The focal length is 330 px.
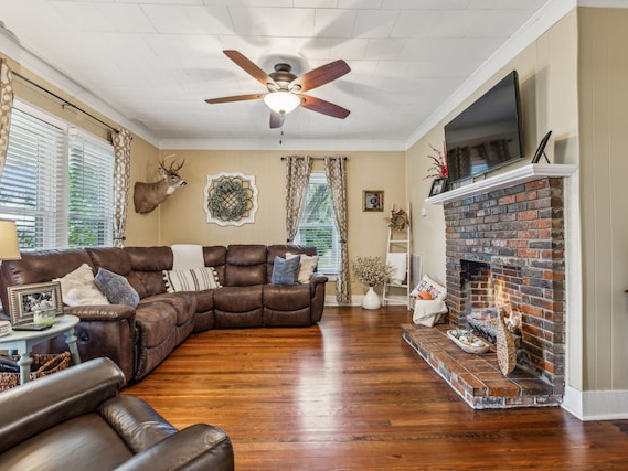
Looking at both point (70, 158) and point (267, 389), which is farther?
point (70, 158)

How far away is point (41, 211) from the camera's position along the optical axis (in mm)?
2938

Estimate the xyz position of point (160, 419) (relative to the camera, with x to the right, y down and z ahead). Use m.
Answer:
(-0.56, 0.68, 1.22)

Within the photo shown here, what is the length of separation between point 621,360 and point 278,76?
312cm

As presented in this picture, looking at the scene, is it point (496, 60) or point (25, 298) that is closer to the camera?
point (25, 298)

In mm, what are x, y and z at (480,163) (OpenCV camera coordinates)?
(1436, -618, 2857)

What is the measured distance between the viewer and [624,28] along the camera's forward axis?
206 centimetres

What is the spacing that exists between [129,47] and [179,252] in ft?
8.32

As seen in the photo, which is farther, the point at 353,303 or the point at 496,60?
the point at 353,303

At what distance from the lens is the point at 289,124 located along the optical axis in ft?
14.4

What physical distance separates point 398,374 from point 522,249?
1337 mm

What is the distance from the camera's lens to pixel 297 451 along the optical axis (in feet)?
5.78

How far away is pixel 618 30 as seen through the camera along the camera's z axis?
2.06 metres

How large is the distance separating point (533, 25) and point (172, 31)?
8.50 ft

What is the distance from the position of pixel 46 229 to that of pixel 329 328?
305cm

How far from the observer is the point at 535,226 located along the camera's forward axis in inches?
88.6

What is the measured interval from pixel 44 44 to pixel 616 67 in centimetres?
406

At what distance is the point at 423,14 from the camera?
2.25 metres

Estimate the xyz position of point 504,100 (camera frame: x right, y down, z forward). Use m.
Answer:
(1.40, -0.99, 2.43)

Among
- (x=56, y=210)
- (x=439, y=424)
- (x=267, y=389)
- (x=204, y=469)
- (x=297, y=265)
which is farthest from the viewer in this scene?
(x=297, y=265)

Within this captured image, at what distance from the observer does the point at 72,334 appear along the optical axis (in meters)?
2.21

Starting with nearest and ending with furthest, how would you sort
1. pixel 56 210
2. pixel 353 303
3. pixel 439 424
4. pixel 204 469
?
pixel 204 469
pixel 439 424
pixel 56 210
pixel 353 303

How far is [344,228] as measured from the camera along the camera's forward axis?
522 centimetres
